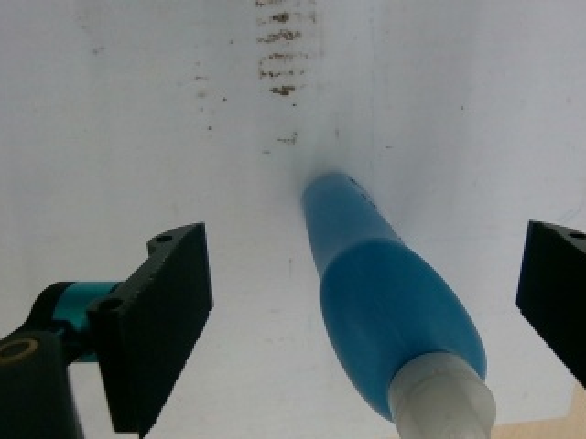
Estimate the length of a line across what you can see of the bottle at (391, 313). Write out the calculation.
Actual span ≈ 4.8 cm
Opposite edges: (336, 351), (441, 281)
Span in pixels = √((441 - 336)² + (351 - 281)²) = 126 px
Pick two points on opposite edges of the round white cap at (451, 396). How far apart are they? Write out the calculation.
Actual span ≈ 3.2 cm
Opposite edges: (389, 396), (491, 396)
Span in pixels = 491 - 389 = 102 px
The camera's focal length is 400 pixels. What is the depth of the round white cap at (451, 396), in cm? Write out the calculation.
Depth = focal length · actual span / span in pixels = 400 · 3.2 / 102 = 12.5 cm
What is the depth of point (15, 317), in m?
0.294
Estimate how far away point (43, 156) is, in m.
0.265
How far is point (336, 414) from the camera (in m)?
0.353
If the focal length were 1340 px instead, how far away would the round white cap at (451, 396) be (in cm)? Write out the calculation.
Depth = focal length · actual span / span in pixels = 1340 · 3.2 / 102 = 42.0 cm
